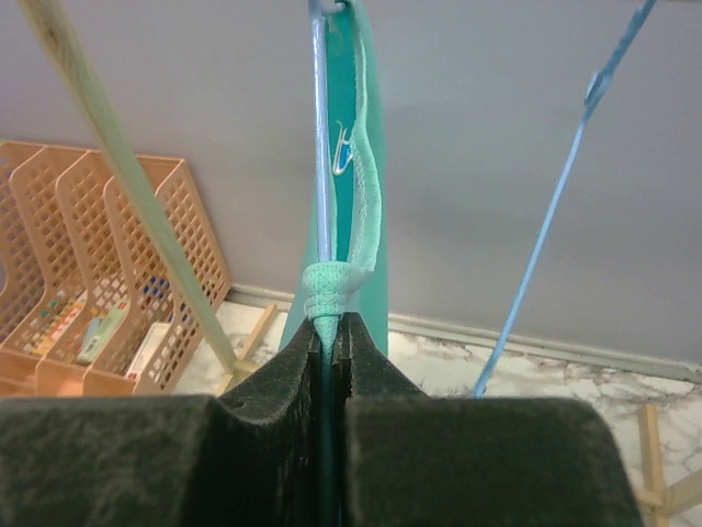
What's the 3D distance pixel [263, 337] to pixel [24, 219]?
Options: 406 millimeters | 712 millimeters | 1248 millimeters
406 millimeters

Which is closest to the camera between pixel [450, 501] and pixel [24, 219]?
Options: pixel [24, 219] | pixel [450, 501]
pixel [450, 501]

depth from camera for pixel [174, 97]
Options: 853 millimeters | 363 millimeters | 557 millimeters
557 millimeters

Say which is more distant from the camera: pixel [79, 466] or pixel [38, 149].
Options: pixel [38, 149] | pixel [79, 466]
pixel [38, 149]

